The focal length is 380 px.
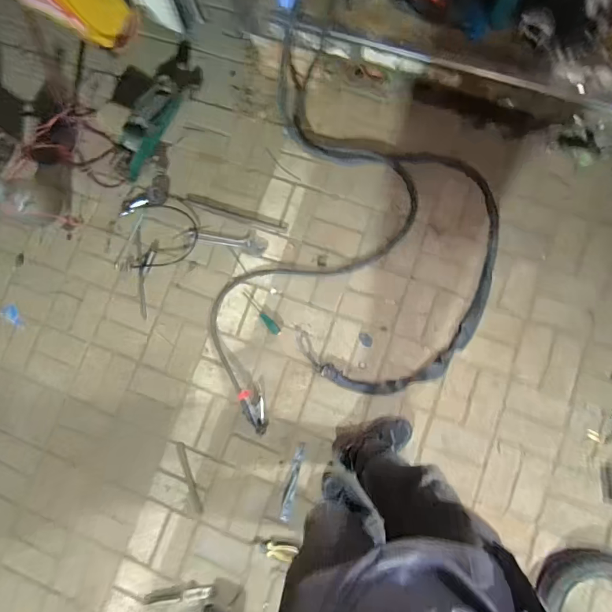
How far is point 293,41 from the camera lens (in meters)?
1.079

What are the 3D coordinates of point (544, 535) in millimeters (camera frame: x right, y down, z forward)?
(704, 672, 1165)

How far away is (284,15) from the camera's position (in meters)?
1.035

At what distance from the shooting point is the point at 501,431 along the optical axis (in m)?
1.199

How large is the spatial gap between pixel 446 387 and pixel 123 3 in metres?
1.432

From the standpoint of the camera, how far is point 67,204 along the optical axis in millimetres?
1334

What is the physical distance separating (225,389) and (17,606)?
0.983m

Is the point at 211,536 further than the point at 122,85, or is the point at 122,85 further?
the point at 122,85

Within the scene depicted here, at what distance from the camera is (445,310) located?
1.234 m

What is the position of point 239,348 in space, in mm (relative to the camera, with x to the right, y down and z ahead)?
(-226, 139, 1287)

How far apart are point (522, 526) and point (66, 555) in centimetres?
145.5

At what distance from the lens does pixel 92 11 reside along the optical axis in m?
0.915

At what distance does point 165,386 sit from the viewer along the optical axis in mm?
1300

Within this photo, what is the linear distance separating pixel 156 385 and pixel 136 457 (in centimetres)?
24.7

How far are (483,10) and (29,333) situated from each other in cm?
175.3

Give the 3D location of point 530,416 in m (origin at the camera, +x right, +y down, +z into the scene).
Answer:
(0.688, 0.335, 1.182)

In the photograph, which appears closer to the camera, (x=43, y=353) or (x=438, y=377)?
(x=438, y=377)

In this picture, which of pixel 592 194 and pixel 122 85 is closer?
pixel 592 194

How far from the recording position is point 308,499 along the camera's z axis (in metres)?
1.221

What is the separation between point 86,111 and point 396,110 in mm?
1154

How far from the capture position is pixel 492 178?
1.287 meters
